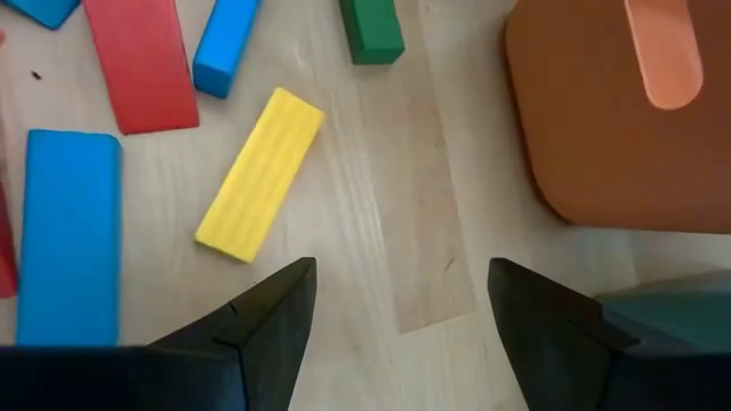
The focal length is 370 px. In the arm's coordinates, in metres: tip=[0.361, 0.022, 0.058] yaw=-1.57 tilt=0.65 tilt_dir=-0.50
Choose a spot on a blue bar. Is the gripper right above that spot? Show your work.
Blue bar: pixel (72, 207)
Going straight down, the gripper lands at: (341, 272)
Offset right in the image ≈ -0.099 m
Offset up in the image ≈ 0.019 m
Image right, in the arm's axes = (cos(yaw), sin(yaw)) = (cos(-1.57), sin(-1.57)) = (0.001, -1.000)
Image up, in the arm's axes = (-sin(yaw), cos(yaw)) = (1.000, 0.001)
Move = offset right * image right + offset up * image up = -0.099 * (0.001, -1.000) + 0.019 * (1.000, 0.001) = (0.019, 0.099) m
New position = tip + move = (0.361, 0.022) + (0.019, 0.099) = (0.380, 0.121) m
Length of the move = sqrt(0.019^2 + 0.099^2) = 0.101 m
Lined up (within 0.02 m)? 0.101 >= 0.02, so no
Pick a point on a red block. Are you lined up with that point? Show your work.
Red block: pixel (135, 24)
Going straight down, the gripper lands at: (341, 272)
Offset right in the image ≈ -0.088 m
Offset up in the image ≈ 0.088 m
Image right, in the arm's axes = (cos(yaw), sin(yaw)) = (cos(-1.57), sin(-1.57)) = (0.001, -1.000)
Image up, in the arm's axes = (-sin(yaw), cos(yaw)) = (1.000, 0.001)
Move = offset right * image right + offset up * image up = -0.088 * (0.001, -1.000) + 0.088 * (1.000, 0.001) = (0.088, 0.088) m
New position = tip + move = (0.361, 0.022) + (0.088, 0.088) = (0.449, 0.110) m
Length of the move = sqrt(0.088^2 + 0.088^2) = 0.124 m
Lined up (within 0.02 m)? 0.124 >= 0.02, so no
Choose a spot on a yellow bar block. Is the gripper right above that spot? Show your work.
Yellow bar block: pixel (232, 232)
Going straight down, the gripper lands at: (341, 272)
Offset right in the image ≈ -0.049 m
Offset up in the image ≈ 0.014 m
Image right, in the arm's axes = (cos(yaw), sin(yaw)) = (cos(-1.57), sin(-1.57)) = (0.001, -1.000)
Image up, in the arm's axes = (-sin(yaw), cos(yaw)) = (1.000, 0.001)
Move = offset right * image right + offset up * image up = -0.049 * (0.001, -1.000) + 0.014 * (1.000, 0.001) = (0.014, 0.049) m
New position = tip + move = (0.361, 0.022) + (0.014, 0.049) = (0.375, 0.071) m
Length of the move = sqrt(0.014^2 + 0.049^2) = 0.051 m
Lined up (within 0.02 m)? 0.051 >= 0.02, so no
